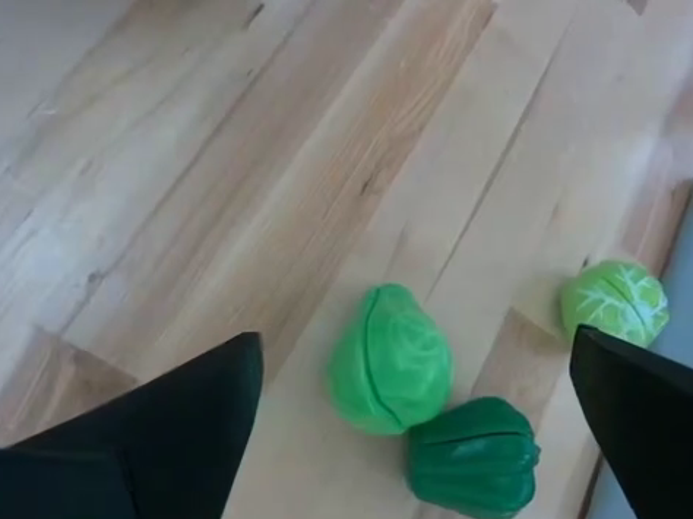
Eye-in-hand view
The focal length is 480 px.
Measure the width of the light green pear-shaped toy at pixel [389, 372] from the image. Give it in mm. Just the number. 46
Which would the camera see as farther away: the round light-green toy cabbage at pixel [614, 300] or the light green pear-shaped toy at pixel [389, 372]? round light-green toy cabbage
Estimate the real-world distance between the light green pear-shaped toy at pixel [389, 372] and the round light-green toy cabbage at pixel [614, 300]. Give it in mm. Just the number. 124
